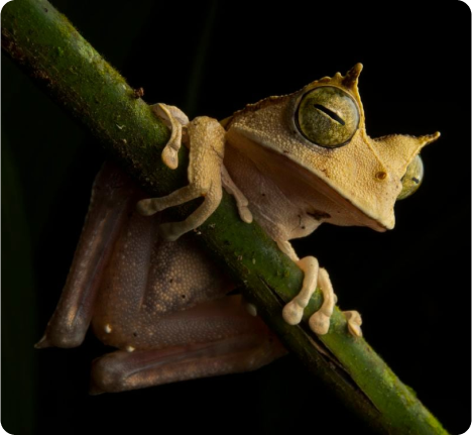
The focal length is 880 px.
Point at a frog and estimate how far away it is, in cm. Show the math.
Location: (269, 191)
Opposite edges: (36, 345), (439, 133)
Size in the image = √((439 - 36)² + (345 - 133)²) = 455 px
Actual size ≈ 5.2 cm
Distance = focal length · actual size / size in the image = 880 · 5.2 / 455 = 10.1 cm
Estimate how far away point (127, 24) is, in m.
0.124
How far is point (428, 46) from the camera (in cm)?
13.7
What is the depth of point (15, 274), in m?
0.114
